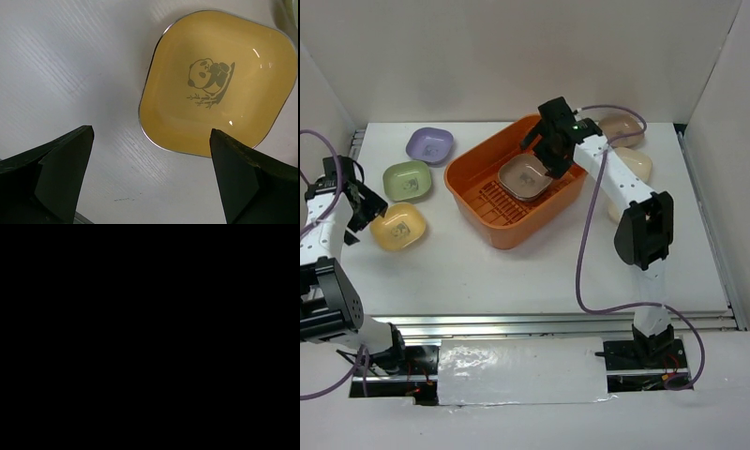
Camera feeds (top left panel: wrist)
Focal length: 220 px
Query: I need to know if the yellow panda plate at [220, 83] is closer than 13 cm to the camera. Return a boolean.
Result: false
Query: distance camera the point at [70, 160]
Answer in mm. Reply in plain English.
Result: The range from the camera to the point at [70, 160] is 117 mm.
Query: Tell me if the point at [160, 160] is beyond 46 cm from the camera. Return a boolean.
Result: false
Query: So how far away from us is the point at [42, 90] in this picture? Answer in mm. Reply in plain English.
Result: The distance from the camera to the point at [42, 90] is 231 mm.
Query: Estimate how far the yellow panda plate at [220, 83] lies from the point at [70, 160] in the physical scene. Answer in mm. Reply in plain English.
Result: distance from the point at [70, 160] to the yellow panda plate at [220, 83] is roughly 177 mm
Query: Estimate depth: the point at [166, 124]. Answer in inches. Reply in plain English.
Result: The estimated depth of the point at [166, 124] from the camera is 9.8 in.
